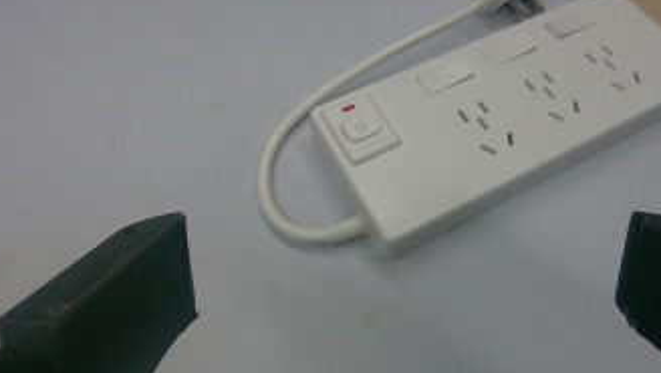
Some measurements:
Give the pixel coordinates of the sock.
This photo doesn't show any sock.
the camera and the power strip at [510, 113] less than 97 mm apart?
No.
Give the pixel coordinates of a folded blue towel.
There isn't a folded blue towel in this view.
